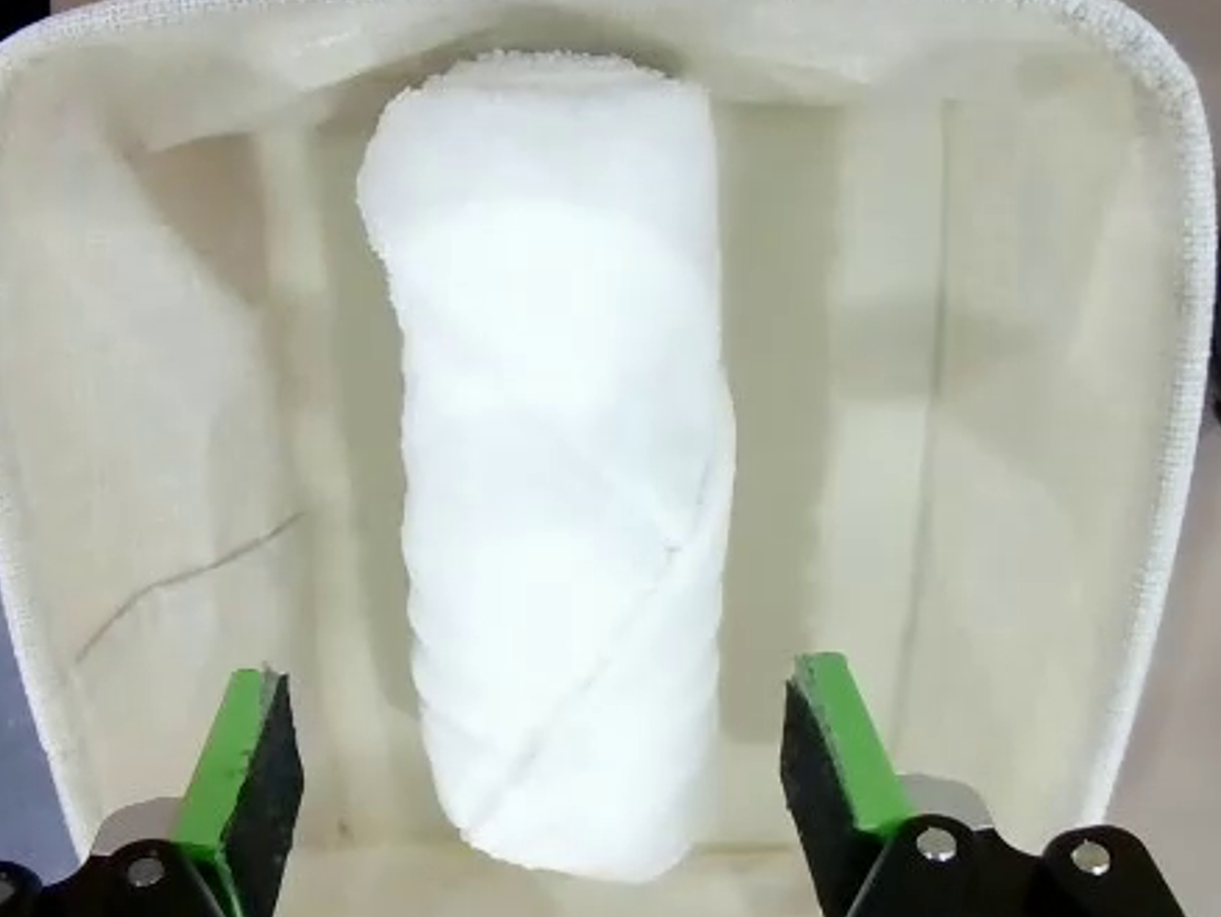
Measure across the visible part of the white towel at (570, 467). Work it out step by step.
True size ≈ 7.8 cm
Endpoints: (405, 479), (733, 456)
Size in pixels = √((733 - 405)² + (479 - 456)²) = 329 px
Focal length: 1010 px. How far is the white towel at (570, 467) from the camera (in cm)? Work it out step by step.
Distance = focal length × true size / size in pixels = 1010 × 7.8 / 329 = 23.9 cm
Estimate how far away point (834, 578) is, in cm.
30.4
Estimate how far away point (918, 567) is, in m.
0.296
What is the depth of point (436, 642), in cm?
24.8
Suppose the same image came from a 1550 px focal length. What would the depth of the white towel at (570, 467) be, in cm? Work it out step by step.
Distance = focal length × true size / size in pixels = 1550 × 7.8 / 329 = 36.7 cm
